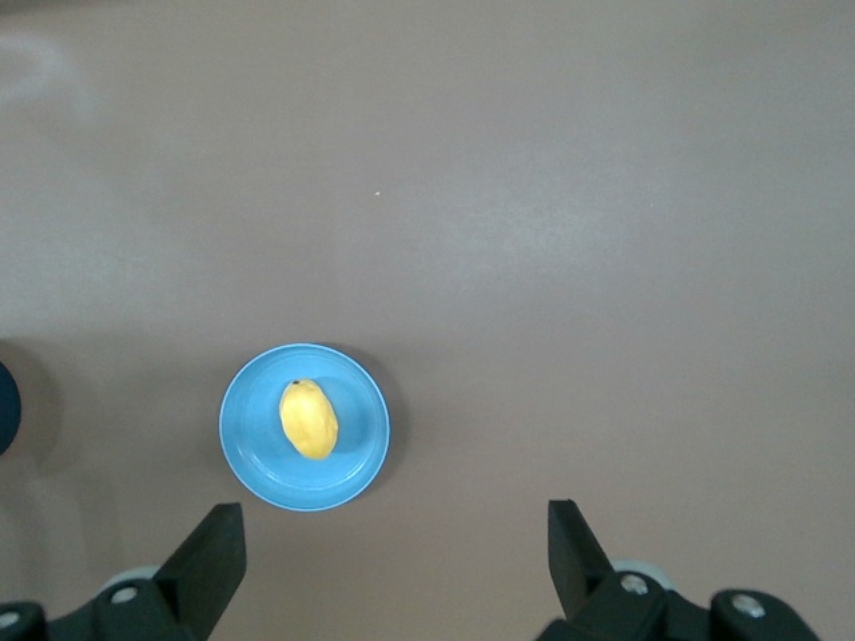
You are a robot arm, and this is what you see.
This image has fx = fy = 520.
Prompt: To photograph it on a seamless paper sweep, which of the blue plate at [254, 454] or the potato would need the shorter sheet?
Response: the potato

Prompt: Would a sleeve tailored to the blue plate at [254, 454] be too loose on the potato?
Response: yes

